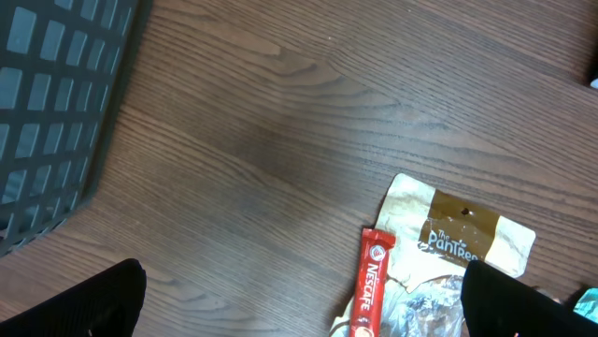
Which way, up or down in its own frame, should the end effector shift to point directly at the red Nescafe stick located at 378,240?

Move down.

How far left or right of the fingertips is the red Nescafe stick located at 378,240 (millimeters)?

That's 80 millimeters right.

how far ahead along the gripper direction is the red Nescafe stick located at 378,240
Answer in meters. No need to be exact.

Around 0.17 meters forward.

